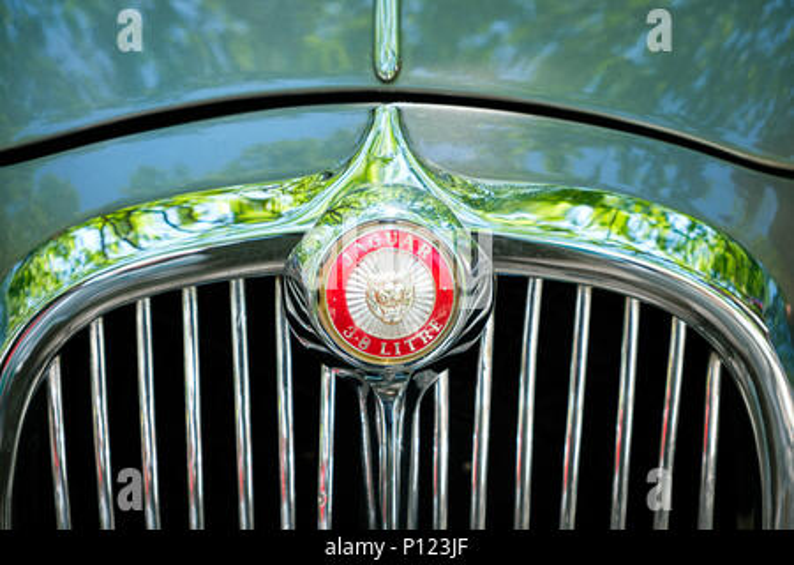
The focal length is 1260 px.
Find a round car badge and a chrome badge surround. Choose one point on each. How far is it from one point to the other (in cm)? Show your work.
Round car badge: pixel (389, 293), depth ≈ 51.3 cm
Chrome badge surround: pixel (367, 226), depth ≈ 51.6 cm
Offset in the image plane ≈ 2.9 cm
Depth offset = 51.6 - 51.3 = 0.3 cm
Distance = √(offset in the image plane² + depth offset²) = √(2.9² + 0.3²) = 2.9 cm
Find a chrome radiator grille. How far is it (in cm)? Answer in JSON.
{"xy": [306, 440], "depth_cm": 58.8}
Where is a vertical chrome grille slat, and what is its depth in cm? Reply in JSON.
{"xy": [242, 405], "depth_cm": 56.0}
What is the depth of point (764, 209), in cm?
57.8
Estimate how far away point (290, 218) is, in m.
0.54
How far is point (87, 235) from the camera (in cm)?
55.7
